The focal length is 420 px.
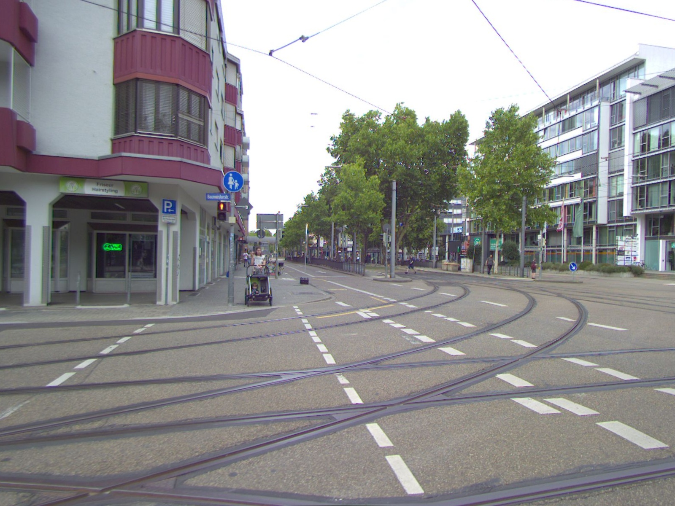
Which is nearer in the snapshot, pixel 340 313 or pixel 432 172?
pixel 340 313

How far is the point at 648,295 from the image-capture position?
17.1 metres

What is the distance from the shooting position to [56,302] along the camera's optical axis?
1133 cm

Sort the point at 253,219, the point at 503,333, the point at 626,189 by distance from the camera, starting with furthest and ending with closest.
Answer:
1. the point at 626,189
2. the point at 253,219
3. the point at 503,333

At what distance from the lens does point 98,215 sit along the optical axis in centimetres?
1616

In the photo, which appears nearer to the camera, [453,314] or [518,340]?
[518,340]

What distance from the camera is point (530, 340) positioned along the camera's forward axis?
7623 millimetres

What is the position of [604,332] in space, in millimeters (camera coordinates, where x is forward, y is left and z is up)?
(8521, -5529, -1572)

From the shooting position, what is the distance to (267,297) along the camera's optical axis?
41.6ft

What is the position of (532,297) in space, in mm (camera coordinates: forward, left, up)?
(15337, -7256, -1593)

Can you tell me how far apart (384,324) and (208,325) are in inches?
146

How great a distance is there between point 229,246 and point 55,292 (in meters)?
26.0

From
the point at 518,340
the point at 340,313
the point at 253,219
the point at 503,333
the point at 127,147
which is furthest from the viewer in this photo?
the point at 253,219

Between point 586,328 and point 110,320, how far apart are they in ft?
33.8

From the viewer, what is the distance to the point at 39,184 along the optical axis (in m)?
11.2

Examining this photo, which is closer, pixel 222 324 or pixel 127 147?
pixel 222 324

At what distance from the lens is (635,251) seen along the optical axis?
168ft

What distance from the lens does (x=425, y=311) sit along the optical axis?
10907 millimetres

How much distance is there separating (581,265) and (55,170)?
5153 centimetres

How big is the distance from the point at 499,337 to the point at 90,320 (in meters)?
8.62

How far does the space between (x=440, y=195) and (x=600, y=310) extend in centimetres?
4782

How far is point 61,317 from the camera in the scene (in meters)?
9.61

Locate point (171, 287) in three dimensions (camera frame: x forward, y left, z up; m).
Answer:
(12.30, 4.89, -0.98)
